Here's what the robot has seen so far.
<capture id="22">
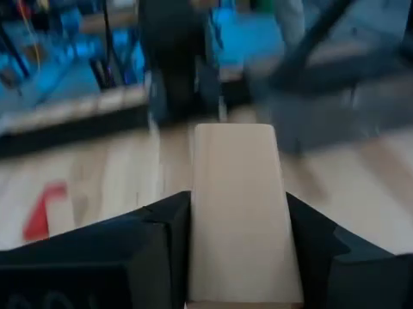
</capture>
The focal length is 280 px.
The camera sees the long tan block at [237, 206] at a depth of 8.5 cm.
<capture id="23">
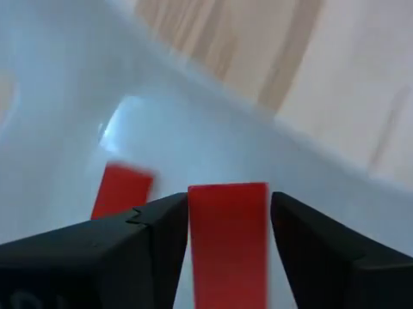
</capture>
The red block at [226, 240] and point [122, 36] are 14.4 cm apart.
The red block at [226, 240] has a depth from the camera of 9.8 cm.
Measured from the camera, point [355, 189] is 19.5 cm away.
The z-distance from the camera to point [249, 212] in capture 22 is 8.4 cm.
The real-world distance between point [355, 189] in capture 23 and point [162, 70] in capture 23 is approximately 15.5 cm.
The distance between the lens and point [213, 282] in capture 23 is 9.8 cm.
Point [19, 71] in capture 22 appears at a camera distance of 370.9 cm.
